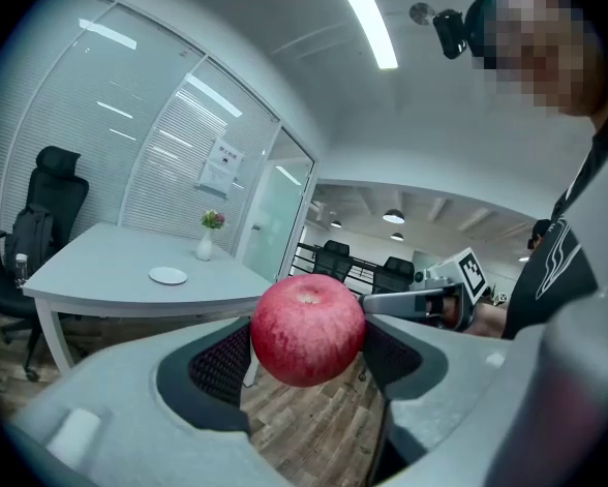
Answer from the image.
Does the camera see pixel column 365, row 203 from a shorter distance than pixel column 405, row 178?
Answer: no
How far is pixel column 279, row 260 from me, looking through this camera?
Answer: 249 cm from the camera.
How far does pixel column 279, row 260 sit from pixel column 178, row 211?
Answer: My estimate is 162 cm.
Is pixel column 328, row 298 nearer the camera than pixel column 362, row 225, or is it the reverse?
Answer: Pixel column 328, row 298 is in front.
